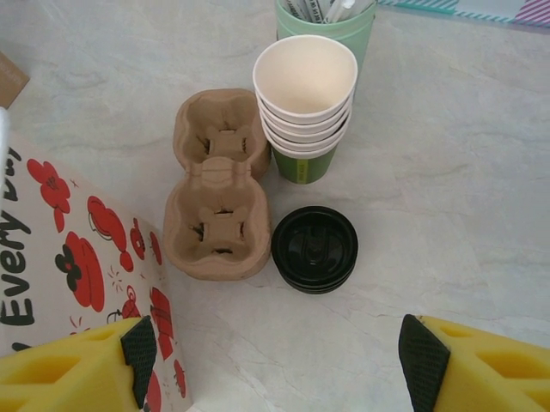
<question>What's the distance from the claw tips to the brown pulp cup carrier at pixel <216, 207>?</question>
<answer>0.292m</answer>
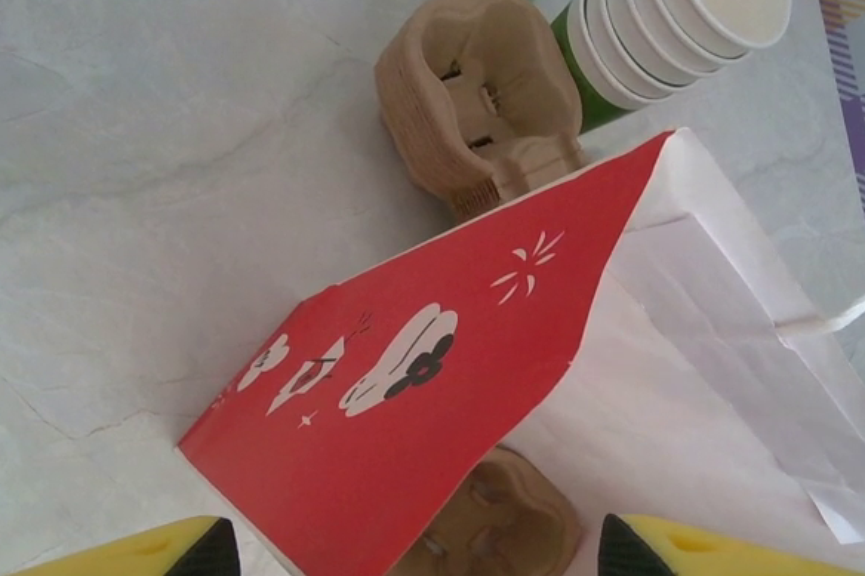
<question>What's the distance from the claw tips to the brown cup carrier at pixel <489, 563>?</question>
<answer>0.289m</answer>
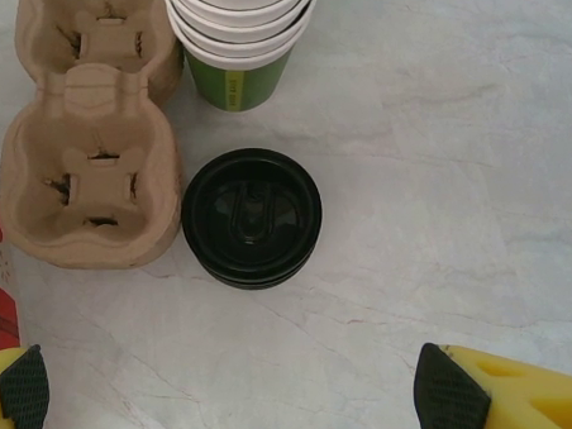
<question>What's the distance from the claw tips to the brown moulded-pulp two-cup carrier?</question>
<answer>0.247m</answer>
